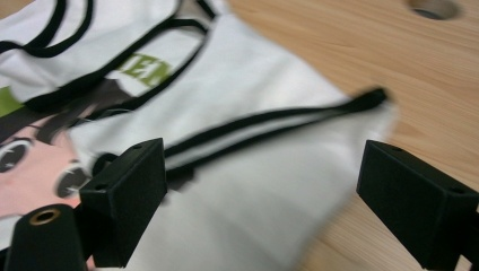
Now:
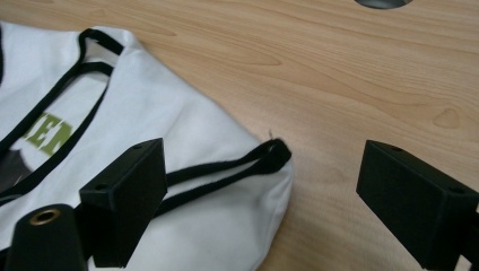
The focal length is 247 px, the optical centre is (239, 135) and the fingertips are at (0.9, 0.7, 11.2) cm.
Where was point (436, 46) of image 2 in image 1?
out of view
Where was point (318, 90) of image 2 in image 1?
[387, 69]
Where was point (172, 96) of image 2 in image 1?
[270, 51]
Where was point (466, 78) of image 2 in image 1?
out of view
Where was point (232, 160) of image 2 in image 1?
[327, 106]
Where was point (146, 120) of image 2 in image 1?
[248, 66]
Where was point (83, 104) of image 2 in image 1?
[177, 50]
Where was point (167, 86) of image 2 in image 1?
[265, 43]
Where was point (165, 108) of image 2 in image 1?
[265, 59]
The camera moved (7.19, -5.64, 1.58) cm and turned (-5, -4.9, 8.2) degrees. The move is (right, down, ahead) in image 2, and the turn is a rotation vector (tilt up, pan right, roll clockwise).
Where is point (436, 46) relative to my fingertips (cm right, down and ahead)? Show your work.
Match in image 1: out of view, so can't triangulate
Depth ≈ 16.2 cm
Right of the camera ≈ 13.1 cm
Down from the camera ≈ -5.9 cm
From the fingertips = (right, down, depth) − fingertips = (13.1, -5.9, 16.2) − (0.9, 0.7, 11.2) = (12.2, -6.6, 5.0) cm
Would closing now pinch that exact spot? no
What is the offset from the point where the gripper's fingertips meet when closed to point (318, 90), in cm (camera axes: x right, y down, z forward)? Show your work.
Match in image 1: (387, 69)
Lens distortion: small
Without the rotation = (387, 69) rotated by (5, 4.9, -8.2) degrees = (409, 17)
Shift in x = 409 − 318 = 91 px
Pixels from centre = 409 − 239 = 170 px
Depth = (focal length × move right − pixels from centre × move ahead) ÷ shift = (247 × 7.19 − 170 × 1.58) ÷ 91 = (1775.93 − 268.6) ÷ 91 = 1507.33 ÷ 91 = 16.6 cm
Right of the camera = (x − centre x) × depth ÷ focal length = (318 − 239) × 16.6 ÷ 247 = 5.3 cm
Down from the camera = (y − centre y) × depth ÷ focal length = (90 − 135) × 16.6 ÷ 247 = -3.0 cm
From the fingertips = (right, down, depth) − fingertips = (5.3, -3.0, 16.6) − (0.9, 0.7, 11.2) = (4.4, -3.7, 5.4) cm
Would closing now pinch that exact spot? no
